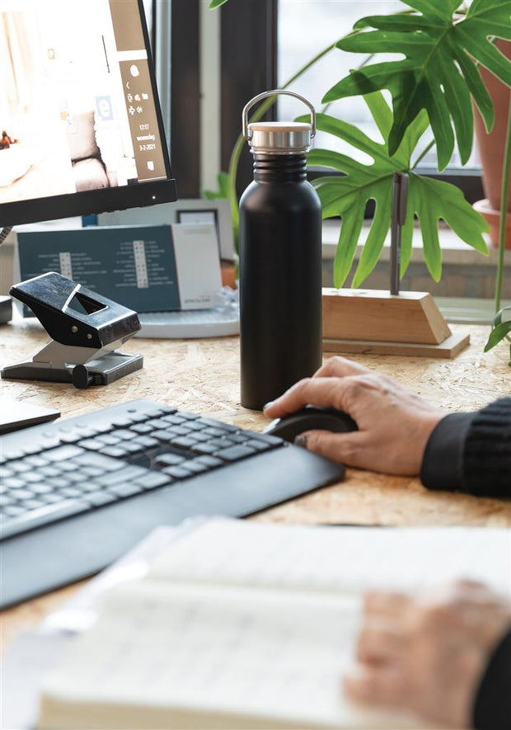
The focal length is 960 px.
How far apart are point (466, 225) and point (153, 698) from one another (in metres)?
1.06

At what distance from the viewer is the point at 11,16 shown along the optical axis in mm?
1132

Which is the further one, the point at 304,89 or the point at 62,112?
the point at 304,89

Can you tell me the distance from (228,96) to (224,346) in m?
1.20

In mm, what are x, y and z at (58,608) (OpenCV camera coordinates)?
(-115, 143, 565)

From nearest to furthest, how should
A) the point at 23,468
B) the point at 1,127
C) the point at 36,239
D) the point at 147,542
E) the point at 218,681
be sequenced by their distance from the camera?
the point at 218,681
the point at 147,542
the point at 23,468
the point at 1,127
the point at 36,239

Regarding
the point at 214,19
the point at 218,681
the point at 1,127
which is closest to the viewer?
the point at 218,681

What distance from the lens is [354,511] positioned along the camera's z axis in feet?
2.40

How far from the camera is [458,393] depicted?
3.54ft

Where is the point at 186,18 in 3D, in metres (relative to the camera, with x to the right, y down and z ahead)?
(-0.16, -0.82, 2.29)

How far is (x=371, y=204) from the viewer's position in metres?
2.37

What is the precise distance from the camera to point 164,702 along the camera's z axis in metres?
0.42

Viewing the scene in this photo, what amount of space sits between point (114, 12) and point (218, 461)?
2.33 ft

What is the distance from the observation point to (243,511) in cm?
71

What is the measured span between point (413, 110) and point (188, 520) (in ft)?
2.66

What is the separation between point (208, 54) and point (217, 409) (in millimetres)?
1539

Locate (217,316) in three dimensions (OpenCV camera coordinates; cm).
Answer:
(-6, -7, 141)

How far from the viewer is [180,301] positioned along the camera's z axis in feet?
4.68

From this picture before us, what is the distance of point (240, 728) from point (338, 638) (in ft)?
0.22

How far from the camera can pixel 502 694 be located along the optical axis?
42cm

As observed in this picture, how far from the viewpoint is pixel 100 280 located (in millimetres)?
1378

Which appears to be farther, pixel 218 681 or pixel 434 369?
pixel 434 369
